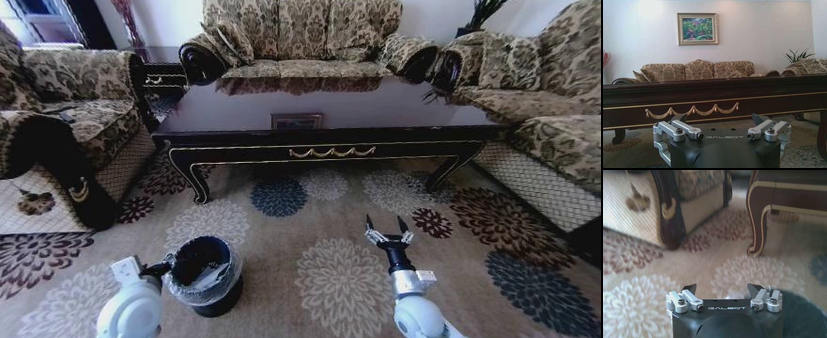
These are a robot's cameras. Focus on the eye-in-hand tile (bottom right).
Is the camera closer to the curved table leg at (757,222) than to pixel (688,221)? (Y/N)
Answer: Y
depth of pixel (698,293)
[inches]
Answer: 25.7
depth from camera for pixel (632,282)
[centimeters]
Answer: 70.1
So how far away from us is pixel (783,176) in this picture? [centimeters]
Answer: 51.3
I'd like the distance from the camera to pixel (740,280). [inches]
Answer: 27.8
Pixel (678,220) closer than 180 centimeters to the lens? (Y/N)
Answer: Y
